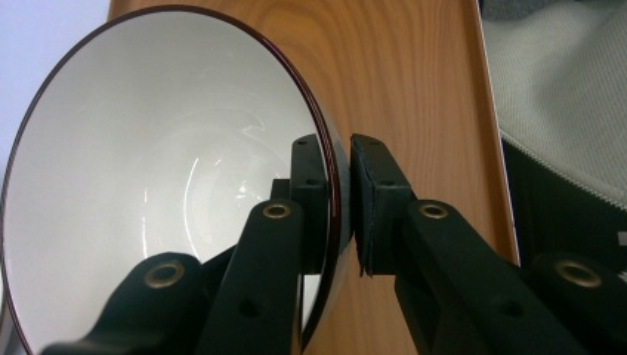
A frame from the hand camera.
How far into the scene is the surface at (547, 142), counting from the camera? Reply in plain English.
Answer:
Maybe 218 mm.
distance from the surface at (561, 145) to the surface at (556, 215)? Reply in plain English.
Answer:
Around 50 mm, point to point.
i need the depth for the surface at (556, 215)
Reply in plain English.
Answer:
Its depth is about 196 mm.
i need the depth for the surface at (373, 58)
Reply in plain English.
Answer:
The camera is 224 mm from the surface at (373, 58).
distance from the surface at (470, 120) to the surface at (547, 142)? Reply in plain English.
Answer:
The distance is about 60 mm.
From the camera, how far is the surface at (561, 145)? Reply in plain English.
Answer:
The depth is 214 mm.
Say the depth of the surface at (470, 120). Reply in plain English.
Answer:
208 mm or so.
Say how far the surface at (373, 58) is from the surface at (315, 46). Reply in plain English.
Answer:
~42 mm
